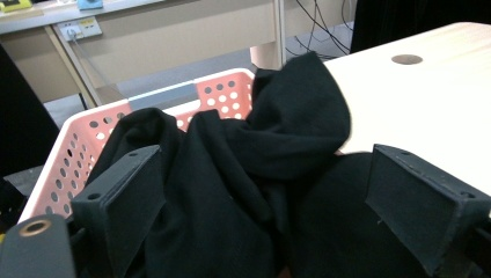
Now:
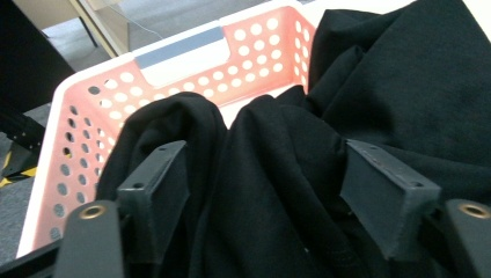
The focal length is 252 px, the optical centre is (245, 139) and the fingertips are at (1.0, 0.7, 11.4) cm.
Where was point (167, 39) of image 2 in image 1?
[154, 91]
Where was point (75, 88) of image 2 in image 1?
[80, 121]
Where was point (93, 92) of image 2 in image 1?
[92, 125]
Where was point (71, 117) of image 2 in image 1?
[72, 140]
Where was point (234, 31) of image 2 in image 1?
[204, 87]
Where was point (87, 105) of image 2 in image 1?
[86, 136]
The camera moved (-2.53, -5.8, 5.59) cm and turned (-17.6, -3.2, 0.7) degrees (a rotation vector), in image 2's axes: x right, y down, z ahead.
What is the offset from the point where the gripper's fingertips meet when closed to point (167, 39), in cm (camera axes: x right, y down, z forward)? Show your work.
Match in image 1: (154, 91)
Lens distortion: small
Without the rotation = (154, 91) rotated by (17.6, 3.2, -0.7) degrees = (159, 6)
Parallax in y = 6 − 39 = -33 px
Pixels from centre = 6 − 139 = -133 px
Depth = (focal length × move down − pixels from centre × move ahead) ÷ parallax = (252 × (-5.8) − (-133) × 5.59) ÷ (-33) = (-1461.6 − (-743.47)) ÷ (-33) = -718.13 ÷ (-33) = 21.8 cm
Right of the camera = (x − centre x) × depth ÷ focal length = (167 − 245) × 21.8 ÷ 252 = -6.7 cm
Down from the camera = (y − centre y) × depth ÷ focal length = (39 − 139) × 21.8 ÷ 252 = -8.7 cm
From the fingertips = (right, down, depth) − fingertips = (-6.7, -8.7, 21.8) − (1.0, 0.7, 11.4) = (-7.7, -9.4, 10.4) cm
Would closing now pinch that exact spot? no
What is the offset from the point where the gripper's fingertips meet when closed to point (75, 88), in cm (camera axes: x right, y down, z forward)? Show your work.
Match in image 1: (80, 121)
Lens distortion: small
Without the rotation = (80, 121) rotated by (17.6, 3.2, -0.7) degrees = (88, 43)
Parallax in y = 43 − 88 = -45 px
Pixels from centre = 43 − 139 = -96 px
Depth = (focal length × move down − pixels from centre × move ahead) ÷ parallax = (252 × (-5.8) − (-96) × 5.59) ÷ (-45) = (-1461.6 − (-536.64)) ÷ (-45) = -924.96 ÷ (-45) = 20.6 cm
Right of the camera = (x − centre x) × depth ÷ focal length = (75 − 245) × 20.6 ÷ 252 = -13.9 cm
Down from the camera = (y − centre y) × depth ÷ focal length = (88 − 139) × 20.6 ÷ 252 = -4.2 cm
From the fingertips = (right, down, depth) − fingertips = (-13.9, -4.2, 20.6) − (1.0, 0.7, 11.4) = (-14.9, -4.9, 9.2) cm
Would closing now pinch that exact spot? no
